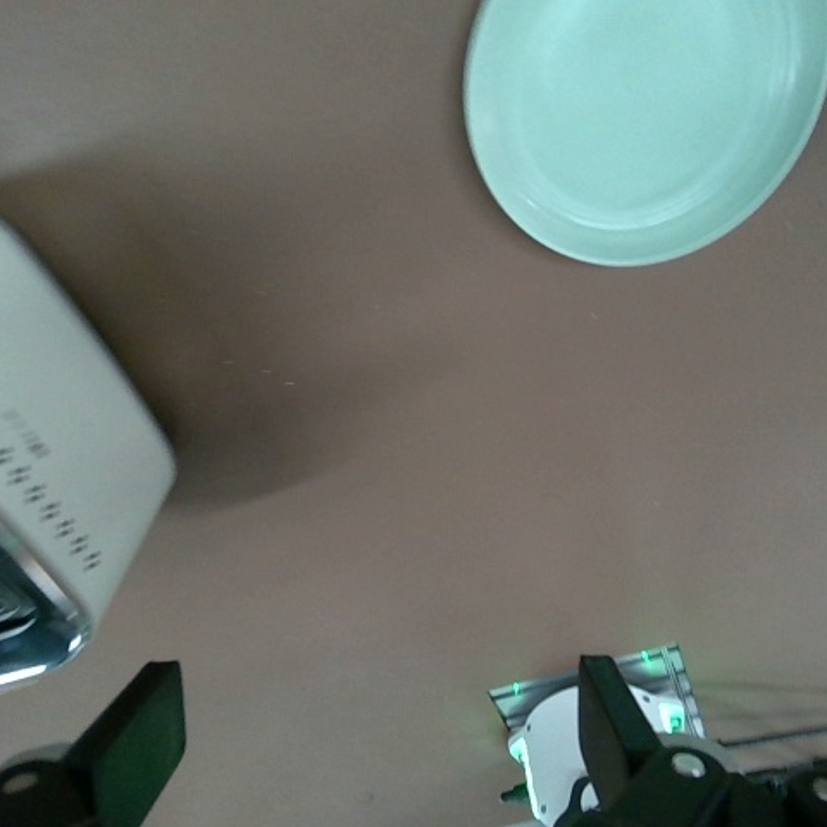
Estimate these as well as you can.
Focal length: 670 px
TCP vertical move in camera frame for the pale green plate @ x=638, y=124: up
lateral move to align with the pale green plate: 0.134 metres to the right
